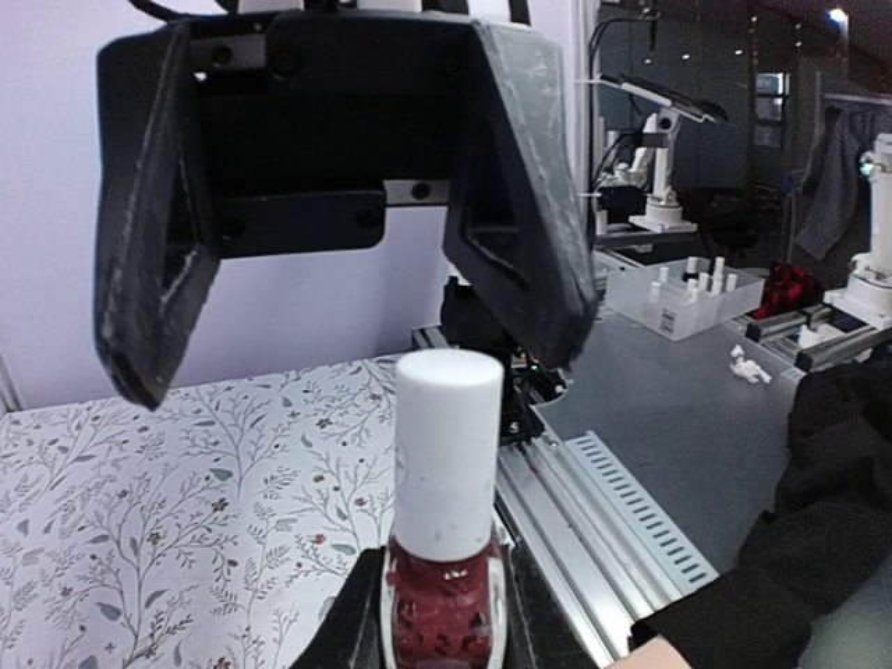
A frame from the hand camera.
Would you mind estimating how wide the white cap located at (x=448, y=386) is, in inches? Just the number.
0.6
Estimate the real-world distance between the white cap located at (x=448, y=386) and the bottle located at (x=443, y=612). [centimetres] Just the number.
3.8
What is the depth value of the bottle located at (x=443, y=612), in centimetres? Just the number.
6.6
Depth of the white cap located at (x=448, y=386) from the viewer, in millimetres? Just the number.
62
